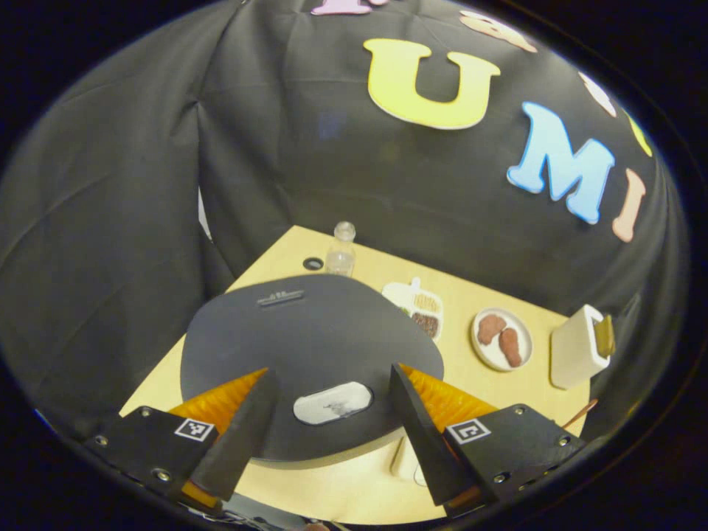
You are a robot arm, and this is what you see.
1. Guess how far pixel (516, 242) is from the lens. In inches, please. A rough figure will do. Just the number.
23
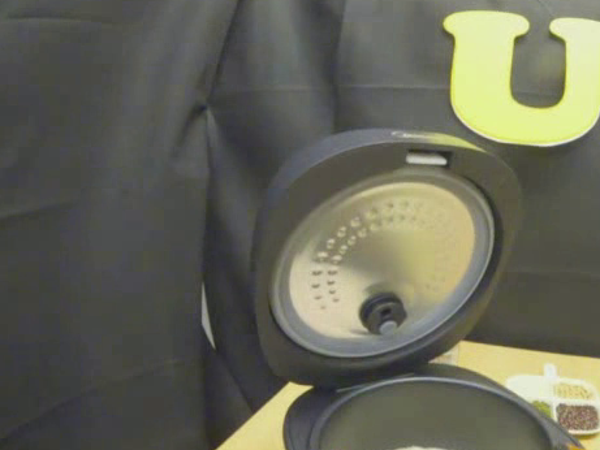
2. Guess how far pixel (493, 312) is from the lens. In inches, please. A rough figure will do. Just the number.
29
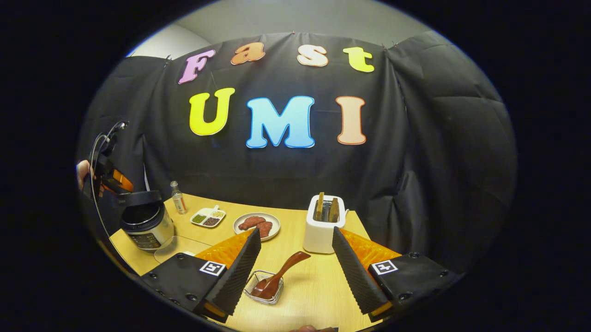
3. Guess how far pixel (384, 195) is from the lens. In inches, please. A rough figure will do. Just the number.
30
